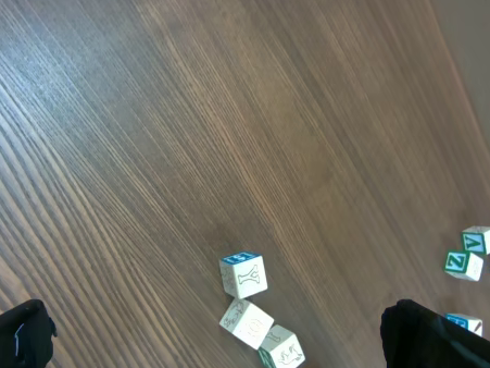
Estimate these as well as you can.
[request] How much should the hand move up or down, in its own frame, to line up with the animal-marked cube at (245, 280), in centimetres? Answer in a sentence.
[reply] Shift 12.5 cm down.
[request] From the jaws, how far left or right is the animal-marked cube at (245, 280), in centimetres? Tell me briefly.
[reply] Roughly 2.0 cm to the right.
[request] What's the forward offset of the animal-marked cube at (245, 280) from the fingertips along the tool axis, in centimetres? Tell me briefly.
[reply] 16.5 cm in the pointing direction.
